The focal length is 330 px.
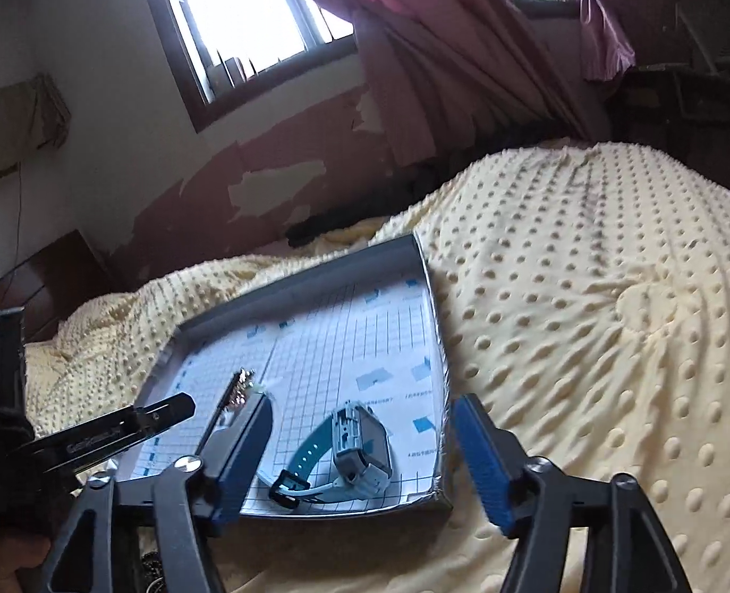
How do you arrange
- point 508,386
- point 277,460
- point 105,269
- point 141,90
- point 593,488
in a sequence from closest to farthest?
point 593,488 < point 508,386 < point 277,460 < point 141,90 < point 105,269

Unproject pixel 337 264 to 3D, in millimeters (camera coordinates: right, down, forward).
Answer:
(-29, -33, 340)

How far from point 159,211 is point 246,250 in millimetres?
449

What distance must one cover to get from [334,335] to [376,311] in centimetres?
4.3

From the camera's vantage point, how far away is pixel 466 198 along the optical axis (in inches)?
14.46

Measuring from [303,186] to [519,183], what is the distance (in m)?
0.874

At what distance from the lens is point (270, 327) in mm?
353

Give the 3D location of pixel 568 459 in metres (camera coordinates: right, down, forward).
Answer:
(0.100, 0.078, 0.122)

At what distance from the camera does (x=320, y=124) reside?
3.163 ft

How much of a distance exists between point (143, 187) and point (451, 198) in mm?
1304

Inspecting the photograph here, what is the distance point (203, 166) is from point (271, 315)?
0.995 m

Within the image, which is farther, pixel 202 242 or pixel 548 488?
pixel 202 242

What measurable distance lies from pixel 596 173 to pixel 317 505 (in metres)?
0.460

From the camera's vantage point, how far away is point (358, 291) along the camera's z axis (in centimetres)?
33.3

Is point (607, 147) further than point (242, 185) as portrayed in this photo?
No

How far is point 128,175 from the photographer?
3.501ft

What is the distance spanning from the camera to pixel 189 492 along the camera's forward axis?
0.061m

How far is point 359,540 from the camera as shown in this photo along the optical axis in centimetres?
14.2

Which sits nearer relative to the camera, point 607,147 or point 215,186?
point 607,147

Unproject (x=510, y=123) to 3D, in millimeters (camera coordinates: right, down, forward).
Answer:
(449, -541, 834)

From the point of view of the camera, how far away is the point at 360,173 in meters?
1.033

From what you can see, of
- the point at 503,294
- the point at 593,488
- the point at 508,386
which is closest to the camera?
the point at 593,488

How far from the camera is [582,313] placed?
18.3 centimetres
